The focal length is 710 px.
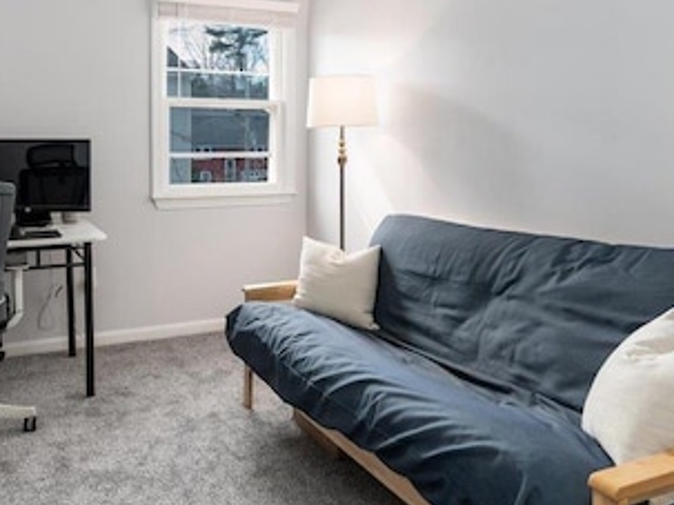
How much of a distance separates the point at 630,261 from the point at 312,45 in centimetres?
278

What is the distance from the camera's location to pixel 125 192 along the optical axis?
13.4 ft

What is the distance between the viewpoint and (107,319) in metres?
4.13

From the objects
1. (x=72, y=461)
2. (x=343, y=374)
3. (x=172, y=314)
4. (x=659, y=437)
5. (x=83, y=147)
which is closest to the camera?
(x=659, y=437)

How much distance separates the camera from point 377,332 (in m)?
2.96

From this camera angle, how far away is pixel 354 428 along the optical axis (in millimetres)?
2107

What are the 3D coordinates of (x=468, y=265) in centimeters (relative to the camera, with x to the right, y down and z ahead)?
(50, 4, 272)

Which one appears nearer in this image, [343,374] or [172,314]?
[343,374]

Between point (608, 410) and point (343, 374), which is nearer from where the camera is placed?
point (608, 410)

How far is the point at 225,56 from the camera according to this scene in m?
4.33

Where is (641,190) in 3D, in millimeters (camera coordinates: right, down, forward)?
(1031, -219, 2416)

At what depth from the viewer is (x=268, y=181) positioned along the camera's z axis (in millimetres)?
4562

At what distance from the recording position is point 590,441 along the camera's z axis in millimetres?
1815

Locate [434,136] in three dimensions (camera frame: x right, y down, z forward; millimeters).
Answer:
(471, -566, 3381)

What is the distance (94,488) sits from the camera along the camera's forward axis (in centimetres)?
254

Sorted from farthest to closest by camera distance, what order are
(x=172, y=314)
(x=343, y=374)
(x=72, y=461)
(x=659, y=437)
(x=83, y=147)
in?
1. (x=172, y=314)
2. (x=83, y=147)
3. (x=72, y=461)
4. (x=343, y=374)
5. (x=659, y=437)

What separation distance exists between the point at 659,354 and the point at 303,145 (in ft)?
10.1

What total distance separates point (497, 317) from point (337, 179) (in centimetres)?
196

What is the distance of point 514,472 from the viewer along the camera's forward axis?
161cm

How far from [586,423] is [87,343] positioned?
2.27 metres

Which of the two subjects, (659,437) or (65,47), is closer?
(659,437)

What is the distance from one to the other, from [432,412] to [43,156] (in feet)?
8.55

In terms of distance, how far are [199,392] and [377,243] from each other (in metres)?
1.11
